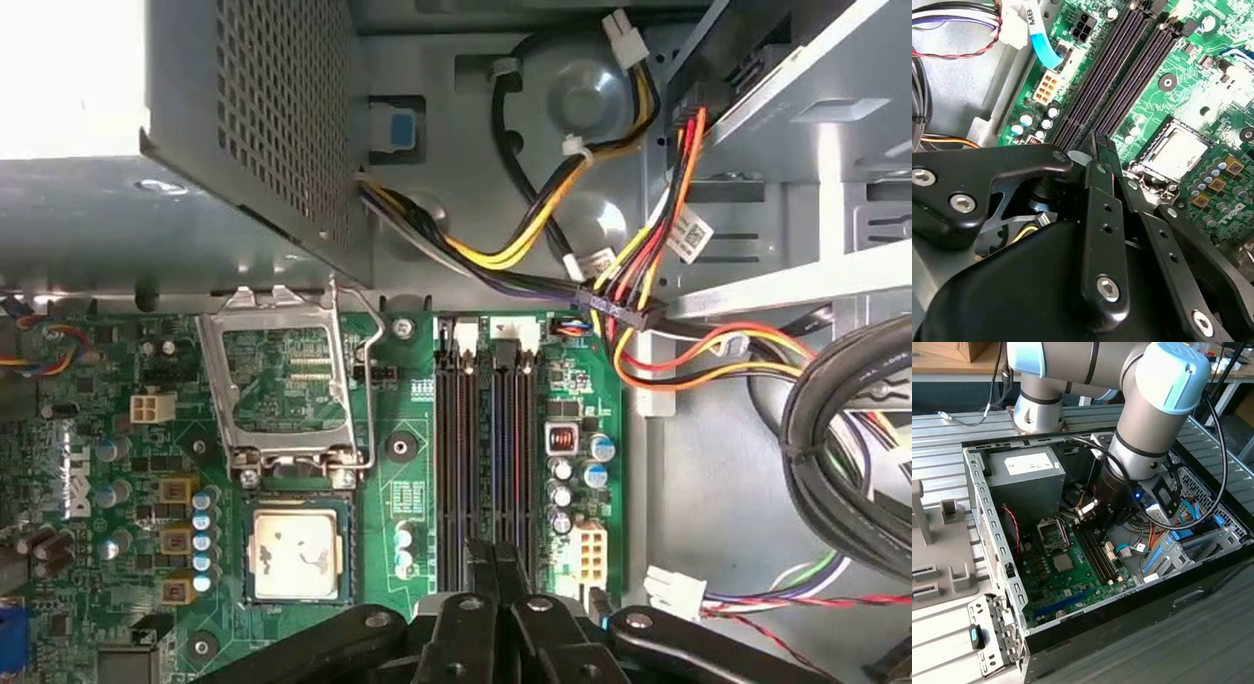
Which is further off, the power-supply box at pixel x=243, y=128 or the cpu at pixel x=300, y=554?
cpu
Estimate the camera's range to the surface at x=166, y=114. Give it in centimetres. Digits only.
6.9
What's the length of the vector from the power-supply box at pixel x=243, y=128 to the cpu at pixel x=300, y=554, in centimetres? Digits only.
15.4
Is the surface at x=221, y=177 farther from the camera than the surface at x=775, y=215, or is it the other way around?
surface at x=775, y=215
How far off is the motherboard at pixel x=414, y=492 from whoever took this picture, in centimetres? Digits only.
20.6
